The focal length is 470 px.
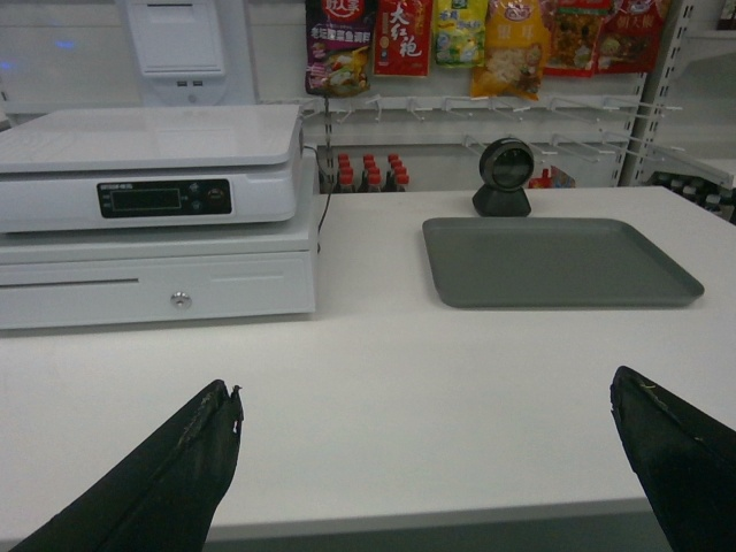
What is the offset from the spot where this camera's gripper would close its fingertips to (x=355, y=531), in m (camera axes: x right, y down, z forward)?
(-0.023, 0.158, 0.239)

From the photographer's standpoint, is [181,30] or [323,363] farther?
[181,30]

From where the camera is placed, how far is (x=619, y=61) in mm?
1215

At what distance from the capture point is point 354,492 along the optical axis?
35.3 cm

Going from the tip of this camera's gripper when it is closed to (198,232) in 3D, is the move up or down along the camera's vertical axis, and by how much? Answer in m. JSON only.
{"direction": "up", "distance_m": 0.080}

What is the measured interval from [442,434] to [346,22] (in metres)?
1.079

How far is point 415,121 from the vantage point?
1.303 meters

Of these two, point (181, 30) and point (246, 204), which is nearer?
point (246, 204)

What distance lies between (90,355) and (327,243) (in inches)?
14.38

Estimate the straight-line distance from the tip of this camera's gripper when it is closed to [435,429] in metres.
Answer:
0.327

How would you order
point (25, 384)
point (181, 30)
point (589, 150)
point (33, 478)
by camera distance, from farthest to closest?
1. point (589, 150)
2. point (181, 30)
3. point (25, 384)
4. point (33, 478)

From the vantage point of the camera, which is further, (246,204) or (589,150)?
(589,150)

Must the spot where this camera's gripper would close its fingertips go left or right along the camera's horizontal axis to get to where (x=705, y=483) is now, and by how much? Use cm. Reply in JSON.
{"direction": "right", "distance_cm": 4.6}

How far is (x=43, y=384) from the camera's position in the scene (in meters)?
0.455

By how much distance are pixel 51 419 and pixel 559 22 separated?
1.325m

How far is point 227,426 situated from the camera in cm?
9.7

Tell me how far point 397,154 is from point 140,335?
0.997 m

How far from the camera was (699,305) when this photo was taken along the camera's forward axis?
1.911ft

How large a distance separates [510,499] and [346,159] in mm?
1097

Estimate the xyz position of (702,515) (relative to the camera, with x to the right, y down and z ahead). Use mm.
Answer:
(55, 39, 77)

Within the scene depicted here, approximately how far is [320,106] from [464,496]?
1.142m

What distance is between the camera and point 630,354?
49.8cm

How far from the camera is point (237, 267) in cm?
50.3

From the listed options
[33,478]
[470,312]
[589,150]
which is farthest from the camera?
[589,150]

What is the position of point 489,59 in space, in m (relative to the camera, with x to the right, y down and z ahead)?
(0.297, -0.592, 1.201)

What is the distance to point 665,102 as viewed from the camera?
1.320 metres

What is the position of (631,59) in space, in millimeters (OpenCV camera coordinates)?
(675, -598, 1207)
